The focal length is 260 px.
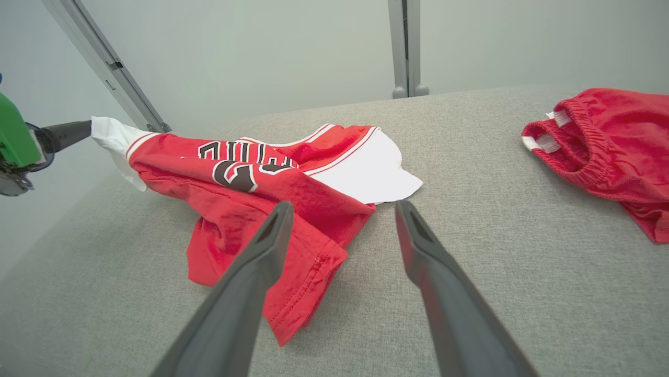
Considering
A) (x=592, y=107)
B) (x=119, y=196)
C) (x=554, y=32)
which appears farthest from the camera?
(x=554, y=32)

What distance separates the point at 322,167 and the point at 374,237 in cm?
11.9

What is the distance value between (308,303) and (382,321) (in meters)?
0.065

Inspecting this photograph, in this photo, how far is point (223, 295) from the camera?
0.065 metres

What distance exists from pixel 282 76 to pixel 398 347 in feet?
2.816

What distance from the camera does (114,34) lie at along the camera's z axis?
870 millimetres

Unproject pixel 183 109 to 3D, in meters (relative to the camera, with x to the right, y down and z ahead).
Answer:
(-0.616, -0.320, 1.043)

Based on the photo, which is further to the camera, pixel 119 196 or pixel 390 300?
pixel 119 196

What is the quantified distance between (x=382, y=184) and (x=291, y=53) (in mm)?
689

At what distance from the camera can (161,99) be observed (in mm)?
1032

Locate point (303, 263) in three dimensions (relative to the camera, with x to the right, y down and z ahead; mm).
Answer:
(-22, 55, 185)

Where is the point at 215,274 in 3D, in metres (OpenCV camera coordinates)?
(-0.107, 0.079, 0.233)

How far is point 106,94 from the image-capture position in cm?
85.6

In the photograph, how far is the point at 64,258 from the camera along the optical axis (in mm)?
354

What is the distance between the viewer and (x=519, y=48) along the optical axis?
65.3 cm

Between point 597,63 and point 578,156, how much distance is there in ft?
2.196

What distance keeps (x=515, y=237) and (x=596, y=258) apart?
0.187 feet

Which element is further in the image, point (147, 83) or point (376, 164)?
point (147, 83)

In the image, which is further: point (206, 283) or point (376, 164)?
point (376, 164)

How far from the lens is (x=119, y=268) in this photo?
312mm

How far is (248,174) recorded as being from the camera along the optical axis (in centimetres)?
21.0

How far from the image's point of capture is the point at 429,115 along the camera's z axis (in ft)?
1.266

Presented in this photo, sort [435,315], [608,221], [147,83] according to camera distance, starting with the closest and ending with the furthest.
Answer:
[435,315]
[608,221]
[147,83]
